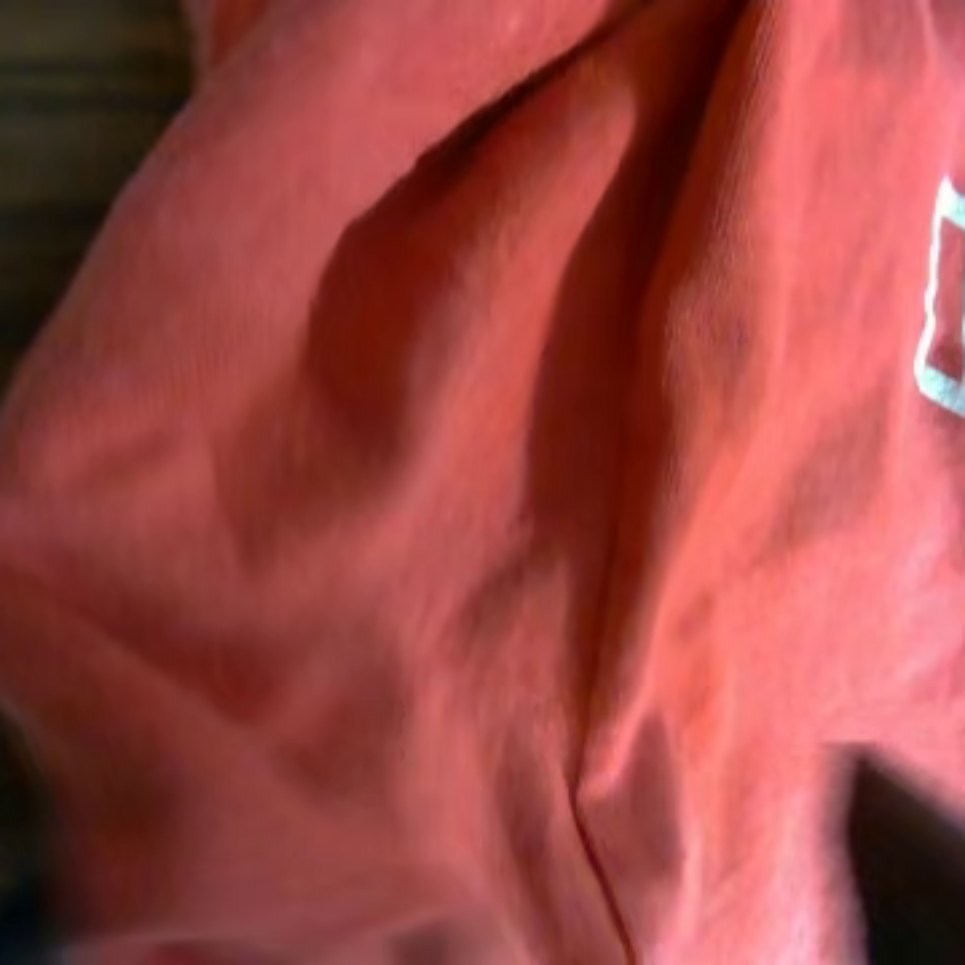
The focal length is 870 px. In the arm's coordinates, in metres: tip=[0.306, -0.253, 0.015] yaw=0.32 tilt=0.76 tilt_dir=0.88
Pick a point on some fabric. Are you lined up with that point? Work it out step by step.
Fabric: pixel (631, 419)
Where the gripper would land if it went straight down: (439, 742)
Gap right in the image: about 0.032 m
Gap up in the image: about 0.040 m
Image right, in the arm's axes = (cos(yaw), sin(yaw)) = (cos(0.32), sin(0.32)) = (0.949, 0.315)
Image up, in the arm's axes = (-sin(yaw), cos(yaw)) = (-0.315, 0.949)
Move = gap right * image right + gap up * image up = 0.032 * (0.949, 0.315) + 0.040 * (-0.315, 0.949) = (0.018, 0.048) m
Target = tip + move = (0.306, -0.253) + (0.018, 0.048) = (0.324, -0.205) m
Length of the move = sqrt(0.018^2 + 0.048^2) = 0.051 m
Lined up (within 0.02 m)? 0.051 >= 0.02, so no
